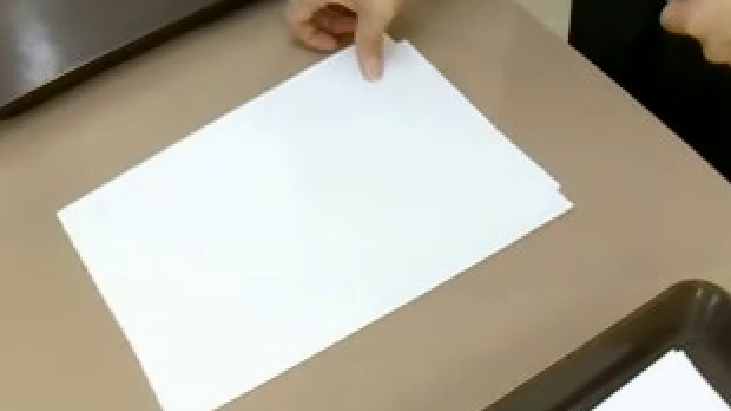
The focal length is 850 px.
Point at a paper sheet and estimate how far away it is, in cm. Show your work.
Pixel: (331, 201)
Endpoints: (118, 320), (482, 116)
Size in pixels = √((482 - 118)² + (320 - 116)²) = 417 px
Physical size ≈ 29.4 cm
Depth = focal length × physical size / size in pixels = 850 × 29.4 / 417 = 59.9 cm
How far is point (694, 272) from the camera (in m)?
0.507
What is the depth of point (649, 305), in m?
0.466
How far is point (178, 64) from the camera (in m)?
0.687
